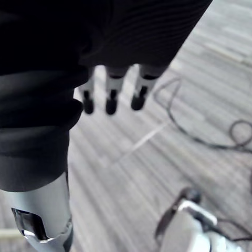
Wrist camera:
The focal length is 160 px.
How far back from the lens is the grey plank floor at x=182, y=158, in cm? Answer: 52.8 cm
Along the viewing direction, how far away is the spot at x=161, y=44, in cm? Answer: 8.3 cm
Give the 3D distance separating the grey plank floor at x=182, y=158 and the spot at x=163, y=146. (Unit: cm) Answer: 7.4 cm
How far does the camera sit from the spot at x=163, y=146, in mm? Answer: 566 mm
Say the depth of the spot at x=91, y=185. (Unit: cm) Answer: 58.0 cm
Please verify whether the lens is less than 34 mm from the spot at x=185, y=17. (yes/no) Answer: No
